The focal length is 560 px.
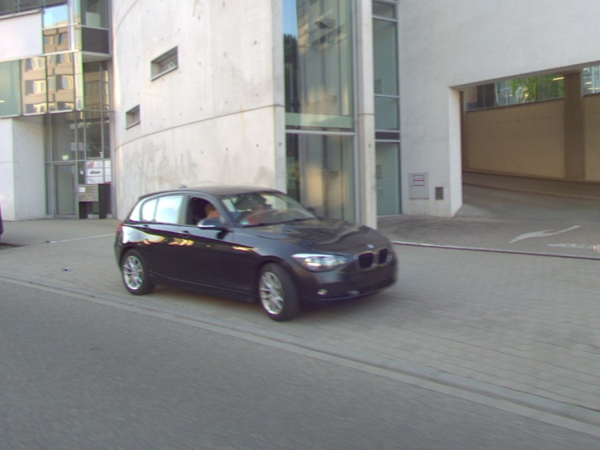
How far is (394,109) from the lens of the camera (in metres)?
16.2

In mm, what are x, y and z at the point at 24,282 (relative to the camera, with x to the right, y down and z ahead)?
(-4425, 882, 9525)

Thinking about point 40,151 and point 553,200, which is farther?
point 40,151

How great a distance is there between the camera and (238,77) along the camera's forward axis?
11.6 meters

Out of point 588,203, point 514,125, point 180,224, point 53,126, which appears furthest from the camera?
point 53,126

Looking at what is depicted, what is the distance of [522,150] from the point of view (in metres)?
22.9

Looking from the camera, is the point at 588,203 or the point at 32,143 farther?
the point at 32,143

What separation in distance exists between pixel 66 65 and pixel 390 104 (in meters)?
12.8

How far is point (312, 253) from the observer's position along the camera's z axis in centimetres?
569

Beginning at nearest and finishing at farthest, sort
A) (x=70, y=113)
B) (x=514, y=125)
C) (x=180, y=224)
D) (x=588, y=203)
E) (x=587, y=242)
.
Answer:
(x=180, y=224), (x=587, y=242), (x=588, y=203), (x=70, y=113), (x=514, y=125)

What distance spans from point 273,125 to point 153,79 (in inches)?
238

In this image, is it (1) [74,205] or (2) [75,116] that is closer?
(2) [75,116]

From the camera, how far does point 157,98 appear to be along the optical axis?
50.3 feet

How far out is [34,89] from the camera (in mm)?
22195

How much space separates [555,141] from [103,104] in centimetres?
1841

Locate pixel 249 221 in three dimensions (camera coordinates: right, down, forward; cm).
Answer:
(-65, -5, 755)

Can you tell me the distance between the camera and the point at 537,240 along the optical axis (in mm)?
10388

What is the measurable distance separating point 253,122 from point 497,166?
52.3ft

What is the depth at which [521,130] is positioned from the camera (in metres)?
22.8

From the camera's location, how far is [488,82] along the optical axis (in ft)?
45.6

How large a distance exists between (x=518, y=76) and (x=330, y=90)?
15.5 ft

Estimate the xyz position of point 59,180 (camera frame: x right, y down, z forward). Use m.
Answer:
(-10.32, -1.92, 25.02)

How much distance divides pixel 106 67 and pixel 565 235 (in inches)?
768
